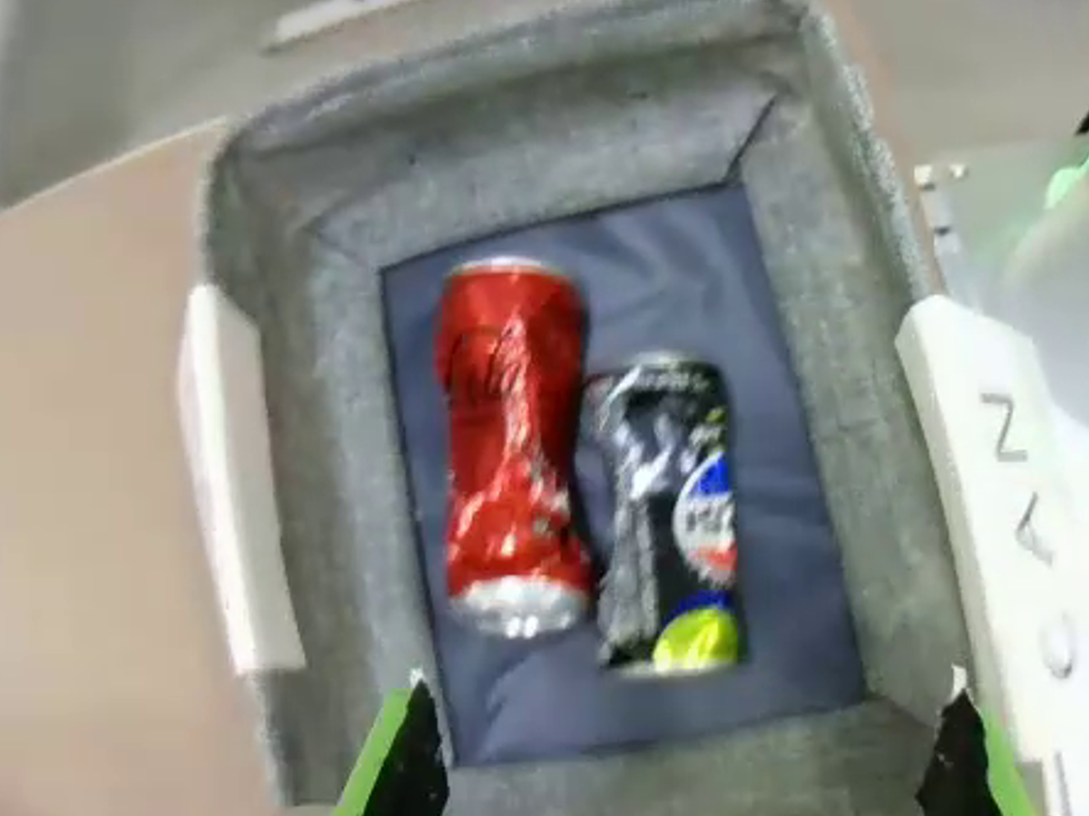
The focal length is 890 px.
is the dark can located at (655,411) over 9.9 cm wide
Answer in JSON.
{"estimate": false}
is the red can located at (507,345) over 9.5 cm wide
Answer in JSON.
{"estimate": false}
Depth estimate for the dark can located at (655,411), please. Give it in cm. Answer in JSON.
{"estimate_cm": 29.9}
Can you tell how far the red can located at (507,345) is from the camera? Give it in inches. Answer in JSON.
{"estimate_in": 12.0}
